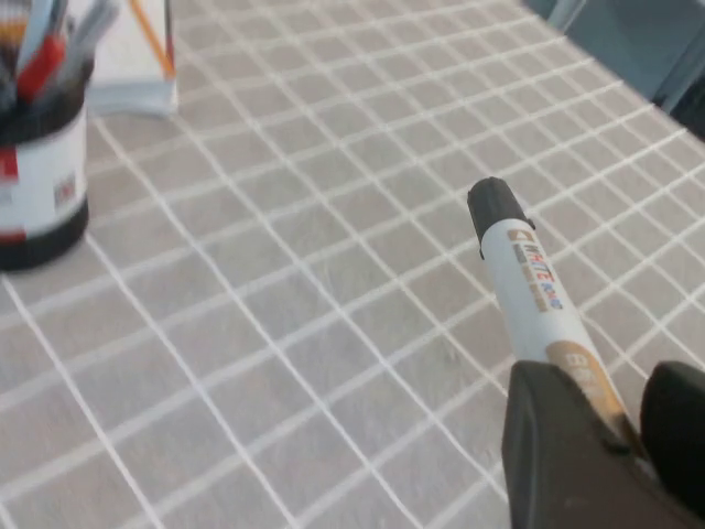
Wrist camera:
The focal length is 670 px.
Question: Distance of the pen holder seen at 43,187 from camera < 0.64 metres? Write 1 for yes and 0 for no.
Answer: 1

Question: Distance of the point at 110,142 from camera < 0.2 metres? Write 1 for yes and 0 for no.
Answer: 0

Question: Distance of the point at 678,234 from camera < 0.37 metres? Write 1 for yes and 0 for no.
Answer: 0

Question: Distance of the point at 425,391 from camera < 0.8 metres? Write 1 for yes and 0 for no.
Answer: 1

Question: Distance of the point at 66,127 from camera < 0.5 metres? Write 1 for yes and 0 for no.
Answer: 1

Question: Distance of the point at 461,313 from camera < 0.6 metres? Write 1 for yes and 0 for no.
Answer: 1

